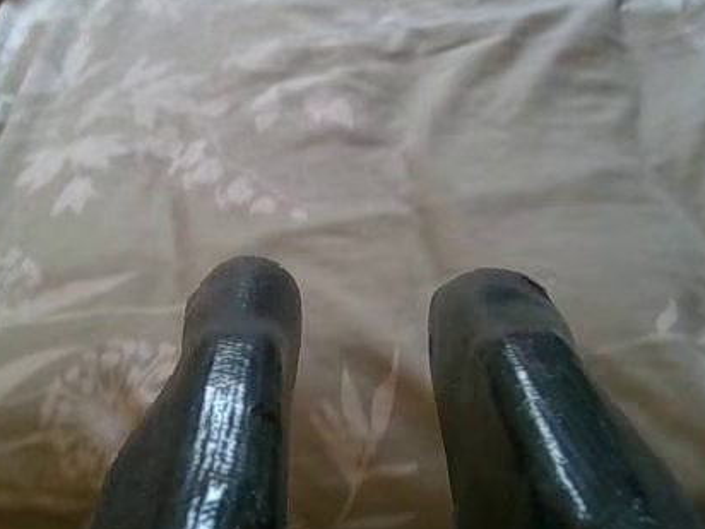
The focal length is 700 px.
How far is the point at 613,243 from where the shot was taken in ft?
1.206

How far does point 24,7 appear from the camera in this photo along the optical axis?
1.753 feet

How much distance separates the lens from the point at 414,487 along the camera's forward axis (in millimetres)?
340

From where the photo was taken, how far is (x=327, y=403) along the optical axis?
1.123 feet

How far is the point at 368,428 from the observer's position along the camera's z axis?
340 mm

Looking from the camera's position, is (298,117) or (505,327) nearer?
(505,327)

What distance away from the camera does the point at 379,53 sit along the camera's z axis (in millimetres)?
467

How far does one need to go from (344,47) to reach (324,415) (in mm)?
263

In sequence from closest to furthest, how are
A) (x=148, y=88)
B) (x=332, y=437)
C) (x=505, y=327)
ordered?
(x=505, y=327) → (x=332, y=437) → (x=148, y=88)

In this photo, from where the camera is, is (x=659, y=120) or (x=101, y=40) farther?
(x=101, y=40)

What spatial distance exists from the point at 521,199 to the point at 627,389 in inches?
4.62

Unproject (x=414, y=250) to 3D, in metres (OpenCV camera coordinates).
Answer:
(0.033, -0.007, 0.378)

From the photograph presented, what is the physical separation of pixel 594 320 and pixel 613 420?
29.6 cm

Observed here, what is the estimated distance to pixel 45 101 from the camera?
473 mm

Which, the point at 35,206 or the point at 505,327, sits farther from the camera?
the point at 35,206

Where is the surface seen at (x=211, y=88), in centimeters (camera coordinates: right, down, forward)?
(-9.8, -12.1, 46.6)

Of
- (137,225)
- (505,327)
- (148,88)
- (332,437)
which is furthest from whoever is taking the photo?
(148,88)

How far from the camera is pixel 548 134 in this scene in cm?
41.3

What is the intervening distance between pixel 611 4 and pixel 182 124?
29.9 centimetres

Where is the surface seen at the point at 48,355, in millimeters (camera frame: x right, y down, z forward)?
(-167, 50, 364)

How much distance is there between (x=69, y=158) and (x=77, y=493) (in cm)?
21.5

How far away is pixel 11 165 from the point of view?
441mm

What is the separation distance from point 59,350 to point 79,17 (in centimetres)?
29.2
